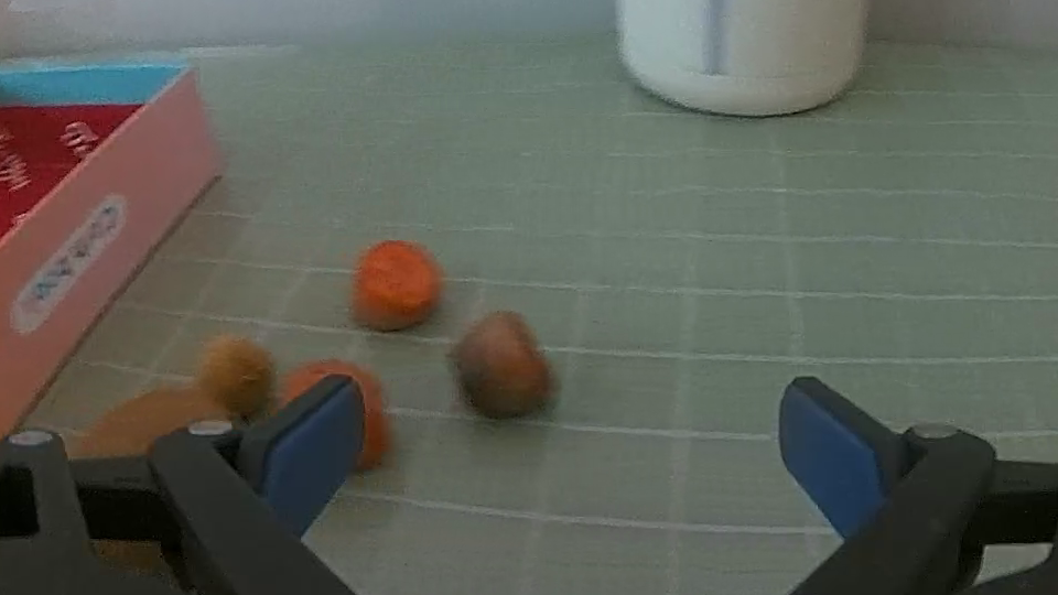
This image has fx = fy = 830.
Can you measure the small yellowish fruit at (238, 370) to the green grid mat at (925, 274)?
24.5 cm.
Which one is deeper in the image, the small yellowish fruit at (238, 370) or the green grid mat?
The green grid mat.
Does the brown round fruit at (500, 363) stretch wider than 1.1 cm? Yes or no?
Yes.
Can you tell how far the brown round fruit at (500, 363) is from the camera?
23.1 cm.
Tell me how far into the scene the box sits, measured from the camera.
27.4 cm.
